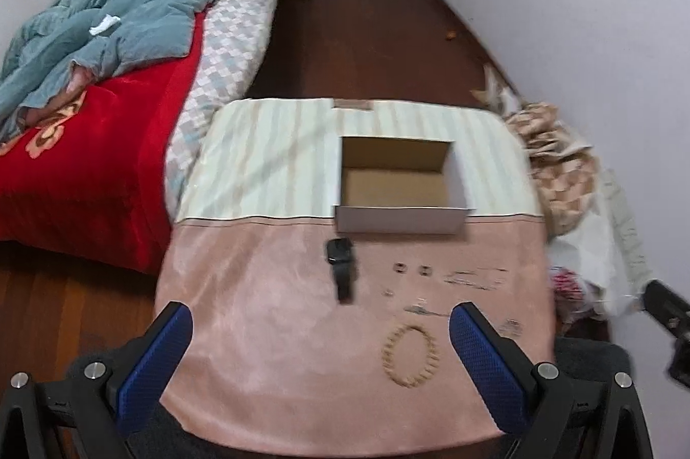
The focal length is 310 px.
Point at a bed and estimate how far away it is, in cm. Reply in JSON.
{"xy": [77, 132], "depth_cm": 51.8}
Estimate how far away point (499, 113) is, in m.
0.92
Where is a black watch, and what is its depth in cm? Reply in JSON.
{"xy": [341, 267], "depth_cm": 37.0}
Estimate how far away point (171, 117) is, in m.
0.52
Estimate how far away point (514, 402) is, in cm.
6.1
